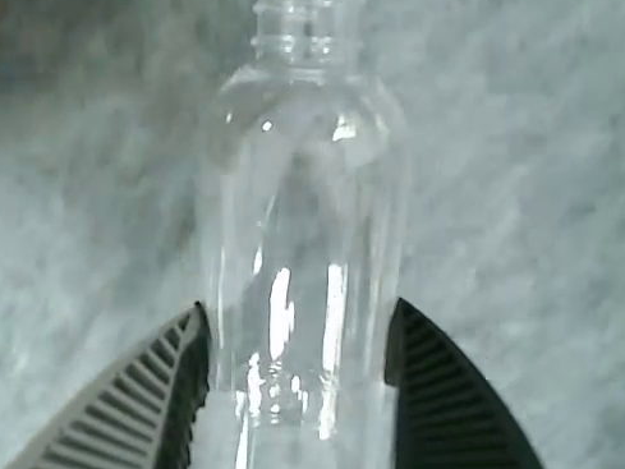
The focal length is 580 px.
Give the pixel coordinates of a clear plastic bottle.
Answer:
[307,206]

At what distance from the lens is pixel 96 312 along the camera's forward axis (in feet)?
0.480

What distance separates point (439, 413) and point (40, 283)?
0.104 meters

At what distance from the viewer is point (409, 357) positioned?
0.108 metres

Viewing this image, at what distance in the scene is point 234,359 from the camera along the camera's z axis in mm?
136

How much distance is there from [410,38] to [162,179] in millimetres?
63

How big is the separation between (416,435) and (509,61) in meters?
0.079

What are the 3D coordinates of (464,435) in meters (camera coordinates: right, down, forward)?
(0.024, 0.031, 0.090)

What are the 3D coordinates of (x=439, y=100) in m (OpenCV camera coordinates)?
(0.027, -0.028, 0.126)

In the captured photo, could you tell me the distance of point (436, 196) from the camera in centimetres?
13.3

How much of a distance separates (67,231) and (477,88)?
0.100 meters

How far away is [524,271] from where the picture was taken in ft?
0.461

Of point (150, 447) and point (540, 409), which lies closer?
point (150, 447)

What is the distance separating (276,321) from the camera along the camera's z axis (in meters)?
0.132

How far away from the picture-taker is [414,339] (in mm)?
114

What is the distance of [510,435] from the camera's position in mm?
91

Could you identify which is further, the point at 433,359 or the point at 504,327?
the point at 504,327

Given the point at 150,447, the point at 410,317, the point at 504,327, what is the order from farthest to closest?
the point at 504,327
the point at 410,317
the point at 150,447
